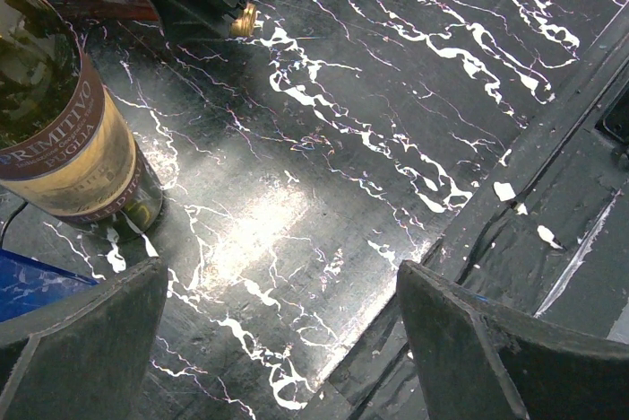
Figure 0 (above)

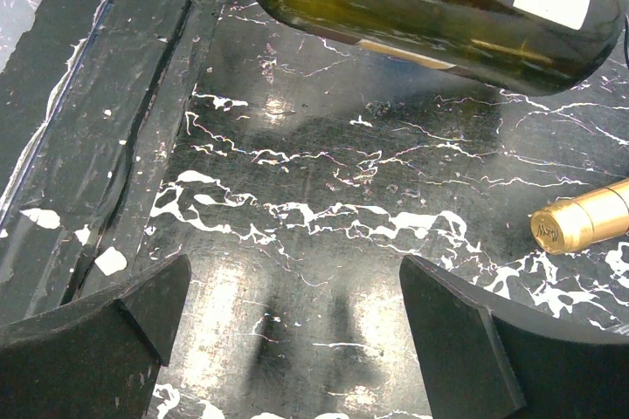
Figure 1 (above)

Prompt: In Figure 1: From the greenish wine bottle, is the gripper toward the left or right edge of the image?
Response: left

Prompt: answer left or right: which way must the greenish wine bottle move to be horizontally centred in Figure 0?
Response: right

